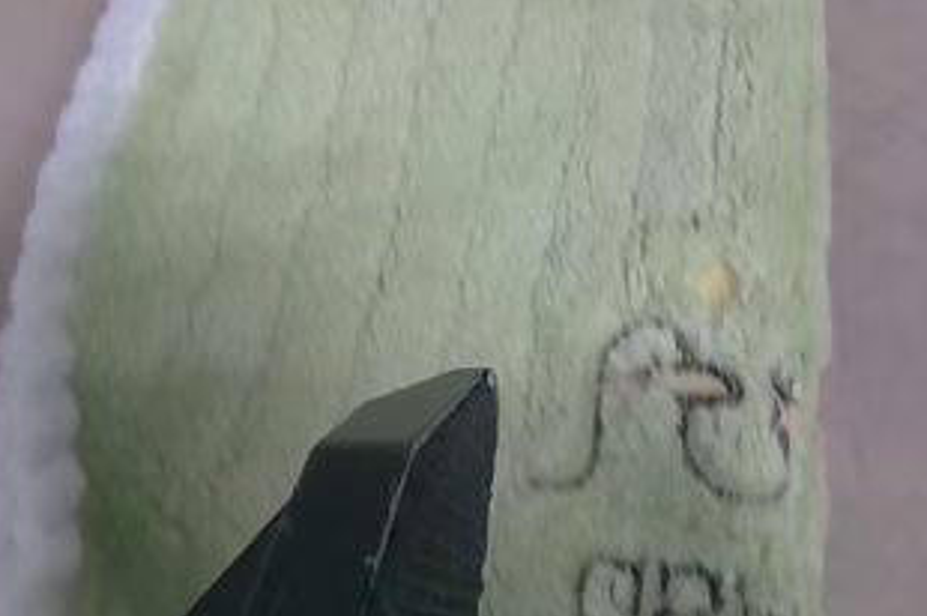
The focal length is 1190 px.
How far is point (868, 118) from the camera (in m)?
0.21
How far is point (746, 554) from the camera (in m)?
0.15
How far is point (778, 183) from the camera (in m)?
0.20
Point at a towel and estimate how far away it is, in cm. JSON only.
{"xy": [450, 88], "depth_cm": 19.2}
